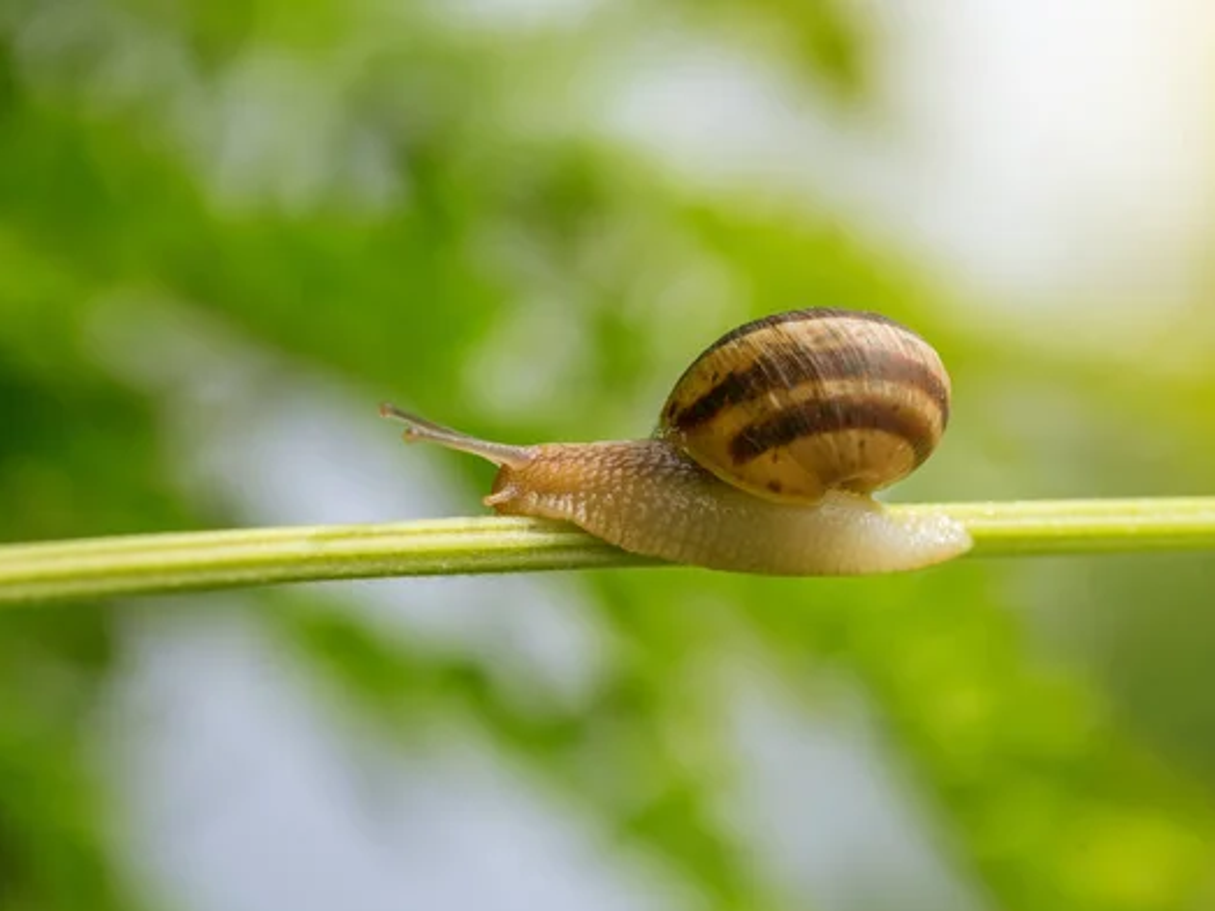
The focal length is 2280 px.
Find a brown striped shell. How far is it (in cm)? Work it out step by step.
Position in the image: (810, 404)
Opposite edges: (661, 418), (947, 392)
Apparent size = √((947 − 661)² + (418 − 392)²) = 287 px
Real size ≈ 2.0 cm
Distance = focal length × real size ÷ apparent size = 2280 × 2.0 ÷ 287 = 15.9 cm
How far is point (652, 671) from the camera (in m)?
0.200
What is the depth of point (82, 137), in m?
0.190
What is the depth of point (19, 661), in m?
0.210
